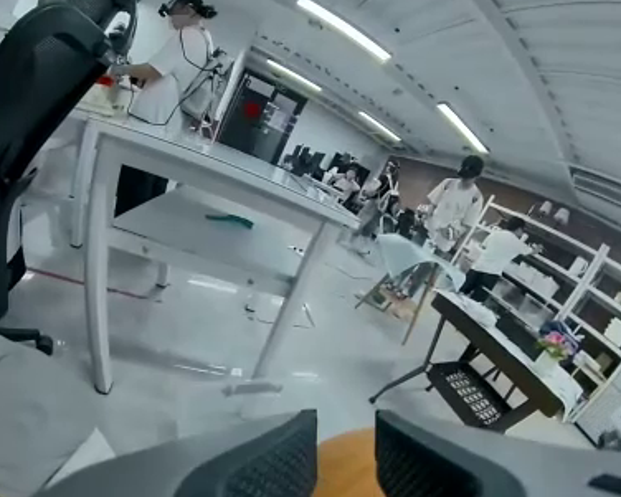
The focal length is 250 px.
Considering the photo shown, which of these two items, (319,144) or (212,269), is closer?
(212,269)

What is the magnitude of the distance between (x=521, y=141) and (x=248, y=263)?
432.7cm

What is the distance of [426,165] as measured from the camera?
501.7 cm

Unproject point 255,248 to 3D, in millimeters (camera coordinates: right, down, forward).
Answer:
(-162, -2, 736)

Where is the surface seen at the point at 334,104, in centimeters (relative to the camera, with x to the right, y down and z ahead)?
(44.8, -310.4, 510.9)

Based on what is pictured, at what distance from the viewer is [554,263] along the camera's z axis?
2482 mm

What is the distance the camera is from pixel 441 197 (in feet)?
6.871

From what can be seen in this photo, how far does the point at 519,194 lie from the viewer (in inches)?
136.47

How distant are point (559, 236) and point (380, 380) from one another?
3.427 meters

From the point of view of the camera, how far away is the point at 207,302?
4.346 feet

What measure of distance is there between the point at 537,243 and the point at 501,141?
1.790 metres

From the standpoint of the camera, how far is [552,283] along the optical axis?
2.377m

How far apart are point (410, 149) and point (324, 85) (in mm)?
2362

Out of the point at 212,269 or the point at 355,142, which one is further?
the point at 355,142

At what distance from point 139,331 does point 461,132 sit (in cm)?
462.7

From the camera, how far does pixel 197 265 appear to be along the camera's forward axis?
1.884 feet

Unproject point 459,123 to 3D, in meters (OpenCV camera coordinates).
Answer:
(2.045, -1.866, 3.061)

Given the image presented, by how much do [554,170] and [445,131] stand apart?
2062mm

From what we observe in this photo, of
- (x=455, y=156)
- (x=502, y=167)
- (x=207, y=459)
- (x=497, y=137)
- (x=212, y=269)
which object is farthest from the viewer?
(x=455, y=156)

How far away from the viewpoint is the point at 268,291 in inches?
24.91

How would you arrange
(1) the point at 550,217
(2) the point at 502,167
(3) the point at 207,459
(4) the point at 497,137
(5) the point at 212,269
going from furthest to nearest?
(2) the point at 502,167, (4) the point at 497,137, (1) the point at 550,217, (5) the point at 212,269, (3) the point at 207,459

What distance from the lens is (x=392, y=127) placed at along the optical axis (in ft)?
16.931
